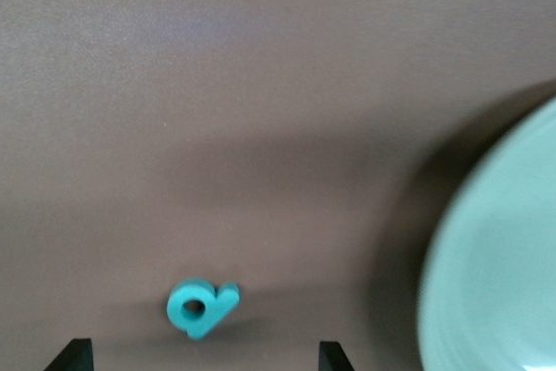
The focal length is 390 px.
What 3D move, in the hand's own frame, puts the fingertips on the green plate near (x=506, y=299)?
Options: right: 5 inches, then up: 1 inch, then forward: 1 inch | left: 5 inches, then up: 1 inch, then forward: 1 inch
right: 5 inches, then up: 1 inch, then forward: 1 inch
